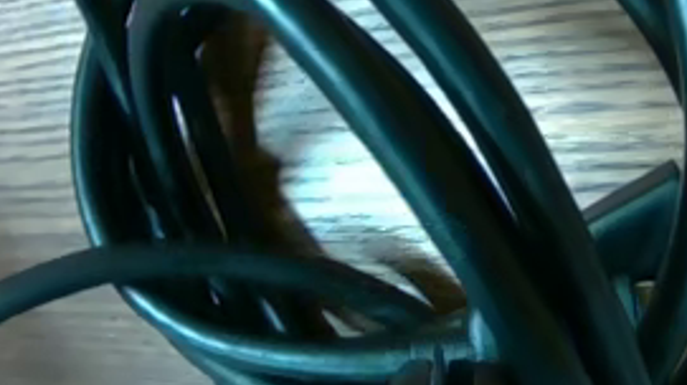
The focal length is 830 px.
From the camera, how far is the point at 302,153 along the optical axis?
0.143 meters

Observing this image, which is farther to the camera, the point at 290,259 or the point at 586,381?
the point at 290,259

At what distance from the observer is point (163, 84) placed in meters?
0.130

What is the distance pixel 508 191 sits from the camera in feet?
0.241

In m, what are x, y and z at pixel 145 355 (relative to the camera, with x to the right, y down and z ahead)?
(-0.036, 0.030, 0.166)

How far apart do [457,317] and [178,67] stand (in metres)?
0.064

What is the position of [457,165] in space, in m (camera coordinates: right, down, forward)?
(0.010, -0.002, 0.070)

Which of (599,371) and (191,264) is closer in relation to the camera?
(599,371)

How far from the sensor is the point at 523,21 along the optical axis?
0.118 meters

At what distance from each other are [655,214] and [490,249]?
37 mm

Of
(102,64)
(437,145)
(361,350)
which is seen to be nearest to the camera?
(437,145)

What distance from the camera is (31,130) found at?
0.601ft

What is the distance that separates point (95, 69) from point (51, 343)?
68mm

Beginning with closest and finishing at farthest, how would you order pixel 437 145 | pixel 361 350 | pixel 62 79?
pixel 437 145 < pixel 361 350 < pixel 62 79

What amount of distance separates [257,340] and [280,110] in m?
0.042

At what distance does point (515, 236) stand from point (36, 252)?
0.444 feet

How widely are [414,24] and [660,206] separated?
0.148ft

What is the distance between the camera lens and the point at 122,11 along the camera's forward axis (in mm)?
134

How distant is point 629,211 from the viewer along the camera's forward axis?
9.9cm

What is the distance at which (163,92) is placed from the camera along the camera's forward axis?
0.430 ft

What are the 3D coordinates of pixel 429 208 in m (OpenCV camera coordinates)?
(0.008, 0.001, 0.071)

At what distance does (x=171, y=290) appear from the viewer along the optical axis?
0.131 m

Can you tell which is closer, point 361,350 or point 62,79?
point 361,350
